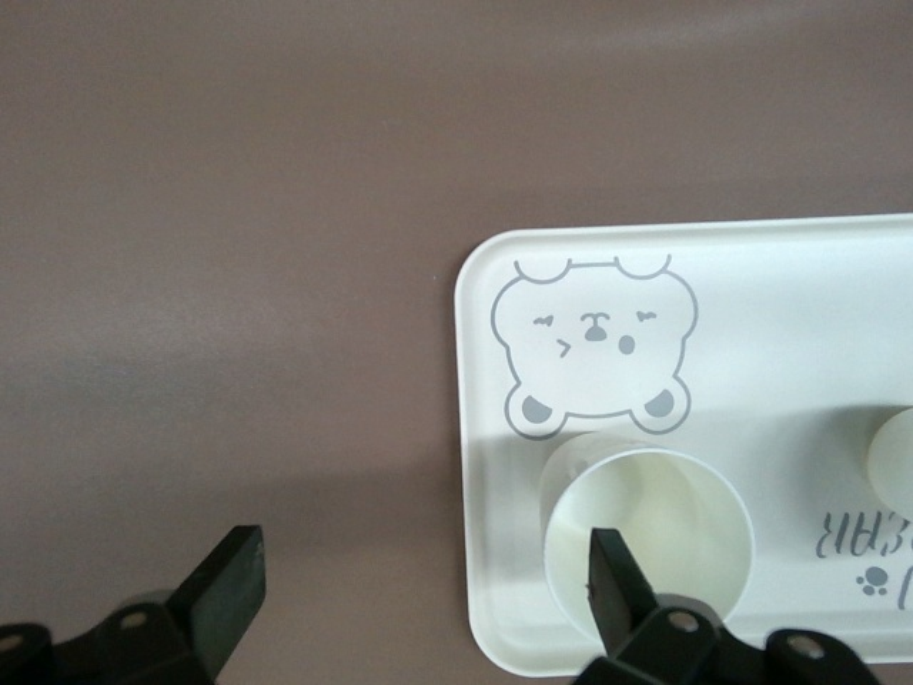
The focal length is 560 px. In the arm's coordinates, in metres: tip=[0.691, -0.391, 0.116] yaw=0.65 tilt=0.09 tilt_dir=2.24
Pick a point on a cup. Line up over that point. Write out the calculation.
Cup: pixel (889, 460)
Spot straight below the gripper: (442, 469)
Error right in the picture ≈ 0.217 m
Error up in the picture ≈ 0.002 m
Picture right, in the arm's axes = (cos(yaw), sin(yaw)) = (cos(0.65), sin(0.65)) = (0.796, 0.605)
Picture up, in the arm's axes = (-sin(yaw), cos(yaw)) = (-0.605, 0.796)
Move = error right · picture right + error up · picture up = 0.217 · (0.796, 0.605) + 0.002 · (-0.605, 0.796) = (0.172, 0.133) m
New position = tip + move = (0.691, -0.391) + (0.172, 0.133) = (0.863, -0.258) m
Distance to move = √(0.172² + 0.133²) = 0.217 m
Lined up already (within 0.02 m)? 0.217 ≥ 0.02, so no
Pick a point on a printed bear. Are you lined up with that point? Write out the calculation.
Printed bear: pixel (594, 334)
Spot straight below the gripper: (442, 469)
Error right in the picture ≈ 0.079 m
Error up in the picture ≈ 0.067 m
Picture right, in the arm's axes = (cos(yaw), sin(yaw)) = (cos(0.65), sin(0.65)) = (0.796, 0.605)
Picture up, in the arm's axes = (-sin(yaw), cos(yaw)) = (-0.605, 0.796)
Move = error right · picture right + error up · picture up = 0.079 · (0.796, 0.605) + 0.067 · (-0.605, 0.796) = (0.022, 0.101) m
New position = tip + move = (0.691, -0.391) + (0.022, 0.101) = (0.713, -0.290) m
Distance to move = √(0.022² + 0.101²) = 0.103 m
Lined up (within 0.02 m)? 0.103 ≥ 0.02, so no
